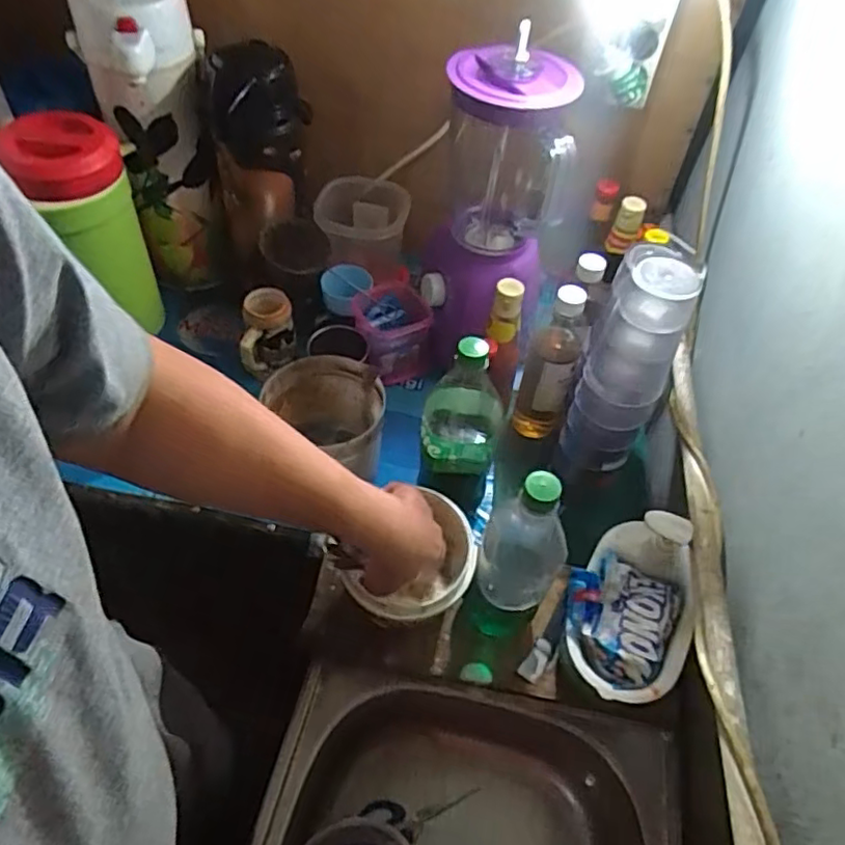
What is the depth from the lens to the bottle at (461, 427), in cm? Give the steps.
Opposite edges: (482, 338), (443, 494)
Physical size across the line of sight ≈ 17.0 cm
Size in the image = √((482 - 443)² + (494 - 338)²) = 161 px
Focal length ≈ 640 px
Distance from the camera = focal length × physical size / size in the image = 640 × 17.0 / 161 = 67.6 cm
